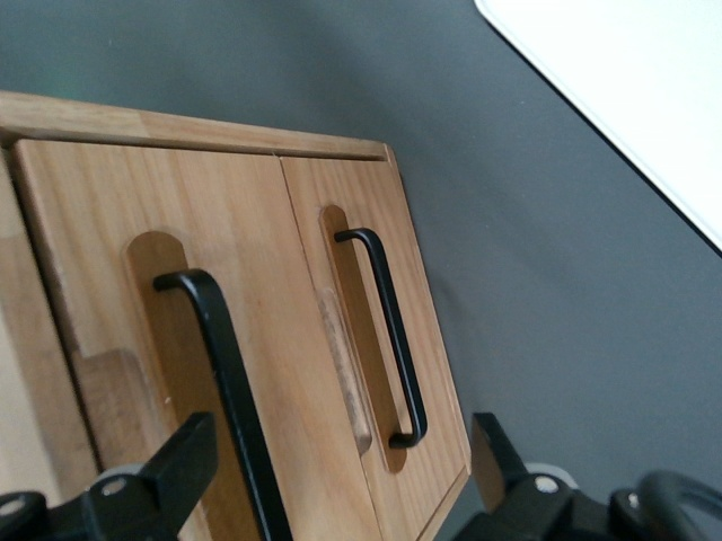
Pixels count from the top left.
Hey, which is nearer the camera, point <342, 514> or point <216, 225>? Tell me briefly.
Should be point <216, 225>.
Hey, which is nearer the camera, point <597, 108> or point <278, 54>? Tell me briefly.
Should be point <597, 108>.
Hey, which is nearer the camera, point <45, 214> or point <317, 302>? Tell me briefly.
Should be point <45, 214>.
Give me the depth of point <628, 124>. Tell me briefly.
I'd estimate 12.7 in.
What's the straight distance from point <597, 108> over to point <342, 514>? Tell me briefly.
approx 13.4 in
